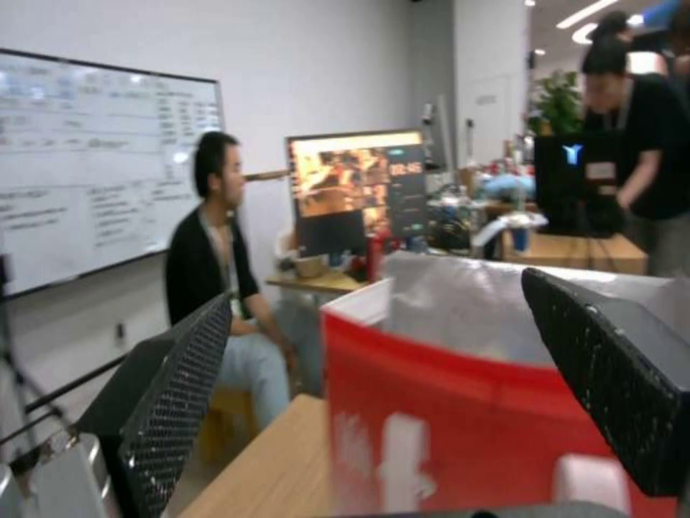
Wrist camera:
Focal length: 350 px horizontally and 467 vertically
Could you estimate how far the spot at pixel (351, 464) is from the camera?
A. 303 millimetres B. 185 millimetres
A
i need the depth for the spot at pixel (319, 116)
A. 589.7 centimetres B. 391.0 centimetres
B
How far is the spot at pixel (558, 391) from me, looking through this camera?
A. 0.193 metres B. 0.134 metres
A
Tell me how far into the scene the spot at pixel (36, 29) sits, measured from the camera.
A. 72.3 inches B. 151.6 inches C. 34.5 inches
A
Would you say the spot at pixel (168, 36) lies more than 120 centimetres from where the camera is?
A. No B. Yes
B
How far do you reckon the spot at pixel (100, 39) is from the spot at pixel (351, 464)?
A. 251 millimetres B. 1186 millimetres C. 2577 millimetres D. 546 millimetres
C
